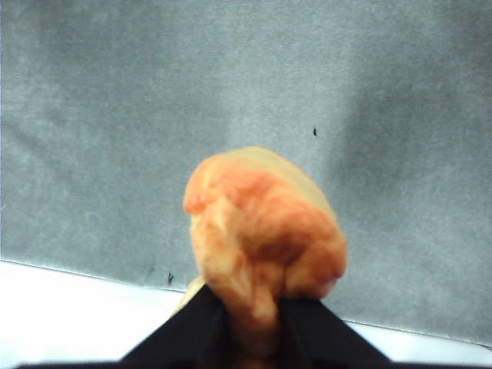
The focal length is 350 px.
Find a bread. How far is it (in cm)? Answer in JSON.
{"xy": [261, 231], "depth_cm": 8.6}
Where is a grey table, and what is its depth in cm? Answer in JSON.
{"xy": [116, 115], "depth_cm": 29.3}
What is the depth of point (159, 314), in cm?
28.5
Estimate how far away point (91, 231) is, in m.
0.30
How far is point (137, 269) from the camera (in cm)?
29.0
